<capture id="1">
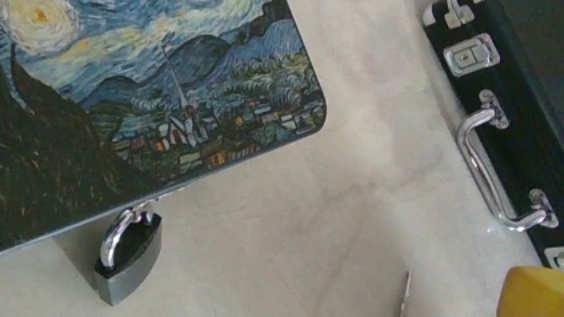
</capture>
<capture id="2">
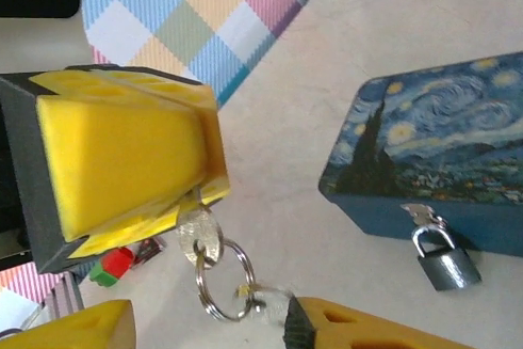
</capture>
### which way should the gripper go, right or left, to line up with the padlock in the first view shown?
left

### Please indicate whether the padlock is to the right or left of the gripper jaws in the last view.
right

